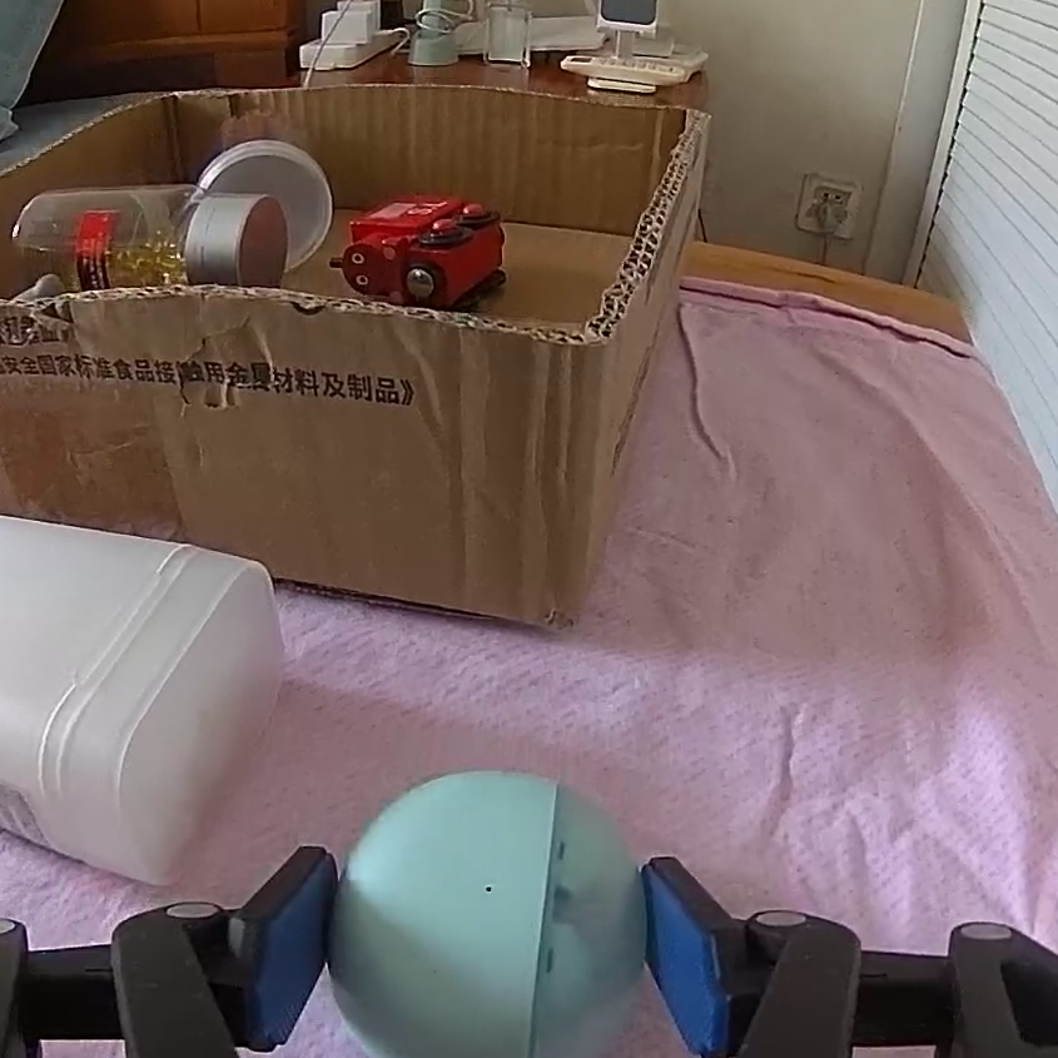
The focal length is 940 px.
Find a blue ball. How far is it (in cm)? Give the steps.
Pixel: (490, 908)
Edge pixels: (331, 934), (645, 934)
Apparent size = 645 - 331 = 314 px
Actual size ≈ 4.2 cm
Depth = focal length × actual size / apparent size = 940 × 4.2 / 314 = 12.6 cm
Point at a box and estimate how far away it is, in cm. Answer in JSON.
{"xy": [336, 440], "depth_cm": 18.5}
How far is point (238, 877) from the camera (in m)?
0.172
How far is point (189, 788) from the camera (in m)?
0.163
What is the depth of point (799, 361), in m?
0.319
